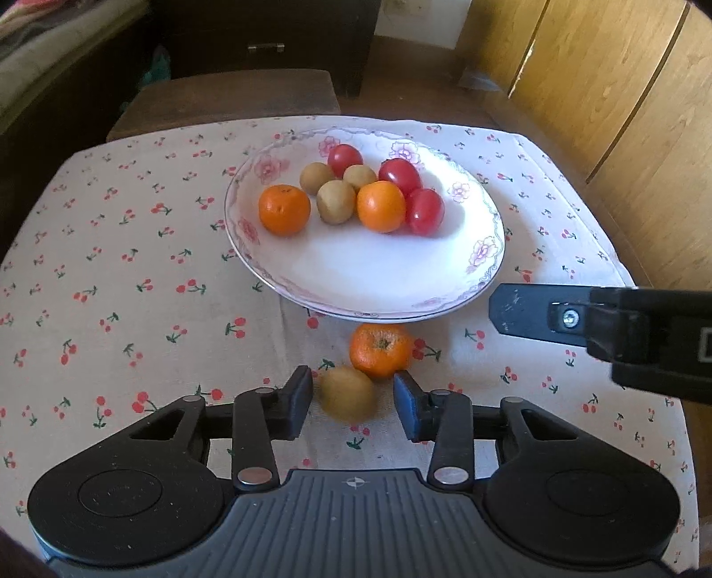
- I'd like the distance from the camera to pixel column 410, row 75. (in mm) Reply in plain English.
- The scene depth at pixel column 410, row 75 is 1033mm.
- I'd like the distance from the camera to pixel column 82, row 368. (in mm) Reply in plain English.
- The scene depth at pixel column 82, row 368 is 146mm.
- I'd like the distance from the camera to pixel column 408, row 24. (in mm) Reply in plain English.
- The scene depth at pixel column 408, row 24 is 936mm.
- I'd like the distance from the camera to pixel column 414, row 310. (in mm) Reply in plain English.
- The scene depth at pixel column 414, row 310 is 173mm.
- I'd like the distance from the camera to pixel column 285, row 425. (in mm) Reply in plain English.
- The scene depth at pixel column 285, row 425 is 96mm.
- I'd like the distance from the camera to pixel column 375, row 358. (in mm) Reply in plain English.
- The scene depth at pixel column 375, row 358 is 164mm.
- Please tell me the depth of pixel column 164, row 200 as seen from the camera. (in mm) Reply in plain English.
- From where the picture was taken, pixel column 164, row 200 is about 230mm away.
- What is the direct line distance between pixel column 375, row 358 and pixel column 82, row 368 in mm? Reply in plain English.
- Between pixel column 375, row 358 and pixel column 82, row 368, the distance is 174mm.
